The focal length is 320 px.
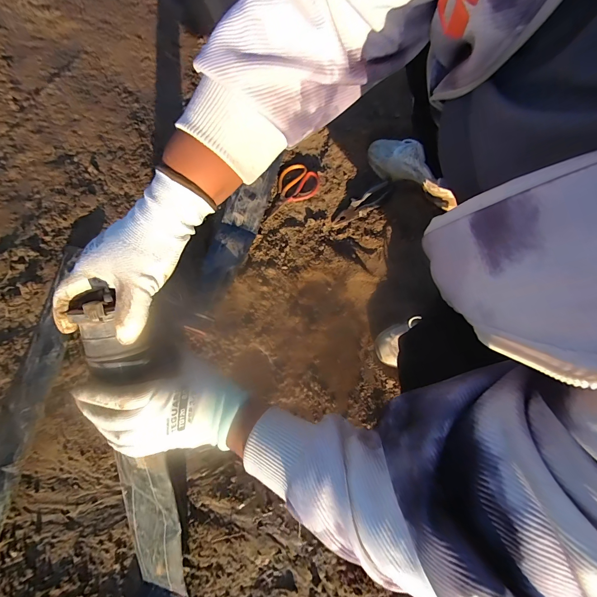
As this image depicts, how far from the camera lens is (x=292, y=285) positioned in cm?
76.8

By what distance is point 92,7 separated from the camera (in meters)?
1.067

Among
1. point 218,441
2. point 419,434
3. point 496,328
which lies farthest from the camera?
point 218,441

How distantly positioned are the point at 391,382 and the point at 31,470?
0.804 meters

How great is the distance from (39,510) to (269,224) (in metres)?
0.805

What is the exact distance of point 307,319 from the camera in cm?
75.6

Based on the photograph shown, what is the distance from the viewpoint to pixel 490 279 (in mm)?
198

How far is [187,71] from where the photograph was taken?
38.04 inches

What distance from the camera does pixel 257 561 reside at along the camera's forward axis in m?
0.639

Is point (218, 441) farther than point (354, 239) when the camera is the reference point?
No

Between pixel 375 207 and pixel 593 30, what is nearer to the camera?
pixel 593 30

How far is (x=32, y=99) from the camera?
0.983 metres

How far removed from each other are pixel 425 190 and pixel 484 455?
0.753 m

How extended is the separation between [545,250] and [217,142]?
0.255 metres

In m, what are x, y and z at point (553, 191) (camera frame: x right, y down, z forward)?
(0.136, -0.057, 0.168)

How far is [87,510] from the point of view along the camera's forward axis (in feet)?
2.164

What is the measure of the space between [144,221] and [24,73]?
4.054 ft

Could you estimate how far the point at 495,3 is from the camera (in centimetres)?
20.0

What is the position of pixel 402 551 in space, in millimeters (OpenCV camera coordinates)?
(78, 190, 236)

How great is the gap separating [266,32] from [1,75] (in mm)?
1295

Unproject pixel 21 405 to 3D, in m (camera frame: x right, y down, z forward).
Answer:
(-0.592, 0.228, 0.674)

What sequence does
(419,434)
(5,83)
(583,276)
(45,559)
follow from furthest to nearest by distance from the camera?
(5,83) → (45,559) → (419,434) → (583,276)

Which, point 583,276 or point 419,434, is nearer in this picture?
point 583,276
